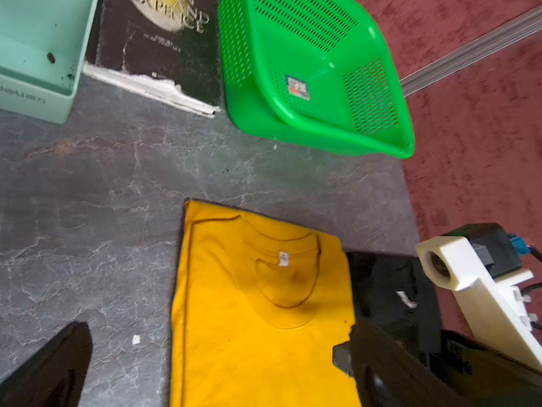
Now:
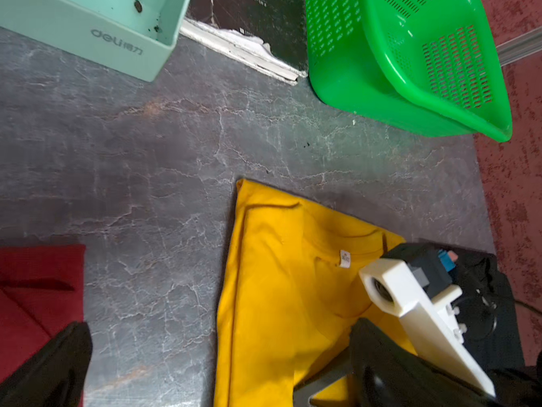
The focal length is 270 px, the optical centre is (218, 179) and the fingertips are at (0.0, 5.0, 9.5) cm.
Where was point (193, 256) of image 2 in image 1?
[103, 280]
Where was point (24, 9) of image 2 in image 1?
out of view
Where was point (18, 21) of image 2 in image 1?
out of view
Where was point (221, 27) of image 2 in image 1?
[132, 72]
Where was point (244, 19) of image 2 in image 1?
[157, 64]
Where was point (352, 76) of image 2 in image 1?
[260, 110]
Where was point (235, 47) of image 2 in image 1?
[150, 88]
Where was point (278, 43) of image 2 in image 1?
[191, 83]
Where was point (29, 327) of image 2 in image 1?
out of view
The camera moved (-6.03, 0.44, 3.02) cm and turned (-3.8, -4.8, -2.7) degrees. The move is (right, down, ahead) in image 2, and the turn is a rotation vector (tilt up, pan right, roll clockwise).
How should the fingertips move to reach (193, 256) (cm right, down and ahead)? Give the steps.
Match in image 1: (103, 280)
Lens distortion: small
Without the rotation = (103, 280) rotated by (3.8, 4.8, 2.7) degrees = (127, 253)
Shift in x = 127 - 193 = -66 px
Pixels from centre = 127 - 218 = -91 px
Depth = (focal length * move right - pixels from centre * move ahead) / shift = (270 * (-6.03) - (-91) * 3.02) / (-66) = (-1628.1 - (-274.82)) / (-66) = -1353.28 / (-66) = 20.5 cm
Right of the camera ≈ -1.9 cm
Down from the camera ≈ 5.5 cm
Offset = (right, down, depth) - fingertips = (-1.9, 5.5, 20.5) - (0.0, 5.0, 9.5) = (-1.9, 0.5, 11.0) cm
Between the fingers? no
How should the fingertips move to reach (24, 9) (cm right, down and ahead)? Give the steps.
Match in image 1: out of view, so can't triangulate
Depth by eye ≈ 15.2 cm
Right of the camera ≈ -11.0 cm
Down from the camera ≈ -9.0 cm
Offset = (right, down, depth) - fingertips = (-11.0, -9.0, 15.2) - (0.0, 5.0, 9.5) = (-11.0, -14.0, 5.7) cm
Between the fingers? no
